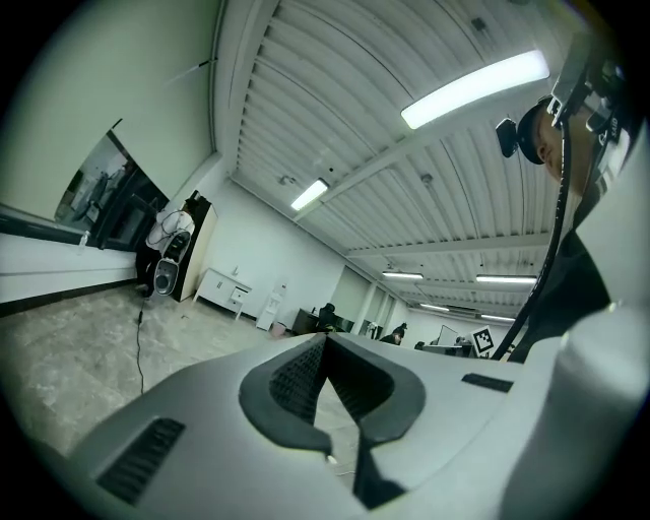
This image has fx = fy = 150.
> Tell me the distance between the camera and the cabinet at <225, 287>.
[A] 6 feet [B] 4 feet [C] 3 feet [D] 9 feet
D
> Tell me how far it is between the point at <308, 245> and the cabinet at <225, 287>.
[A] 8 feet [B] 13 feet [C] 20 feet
A
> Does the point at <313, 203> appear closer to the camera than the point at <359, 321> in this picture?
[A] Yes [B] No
A
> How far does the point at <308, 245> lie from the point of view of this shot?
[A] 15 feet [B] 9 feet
A
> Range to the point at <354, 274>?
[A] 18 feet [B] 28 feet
A
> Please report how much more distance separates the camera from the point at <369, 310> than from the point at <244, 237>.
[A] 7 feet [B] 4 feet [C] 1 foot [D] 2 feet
A
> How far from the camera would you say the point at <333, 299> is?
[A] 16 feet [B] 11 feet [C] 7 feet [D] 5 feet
A
